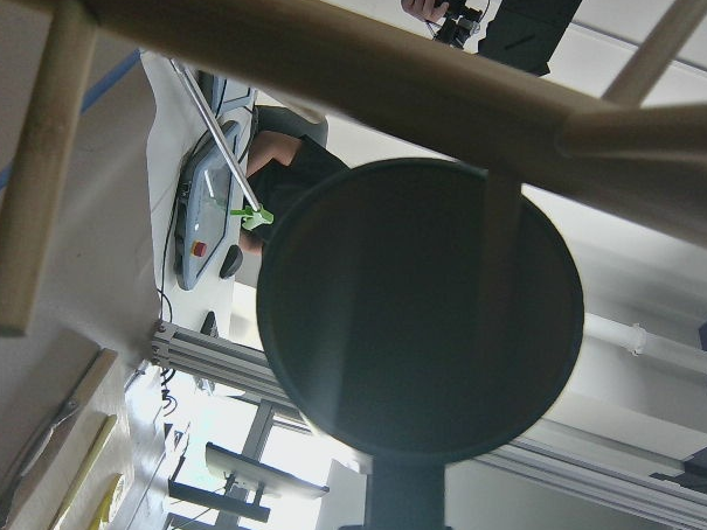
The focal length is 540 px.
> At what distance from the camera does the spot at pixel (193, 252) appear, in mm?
That's 1011 mm.
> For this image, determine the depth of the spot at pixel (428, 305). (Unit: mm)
The depth is 160 mm.
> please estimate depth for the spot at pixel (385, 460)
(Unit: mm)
I'd estimate 129 mm.
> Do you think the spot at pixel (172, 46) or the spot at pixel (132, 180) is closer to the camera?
The spot at pixel (172, 46), I think.
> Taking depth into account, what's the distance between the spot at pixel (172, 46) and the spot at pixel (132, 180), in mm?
That's roughly 376 mm.
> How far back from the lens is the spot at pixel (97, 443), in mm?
Roughly 557 mm.
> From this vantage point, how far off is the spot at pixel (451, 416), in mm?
Its depth is about 151 mm.
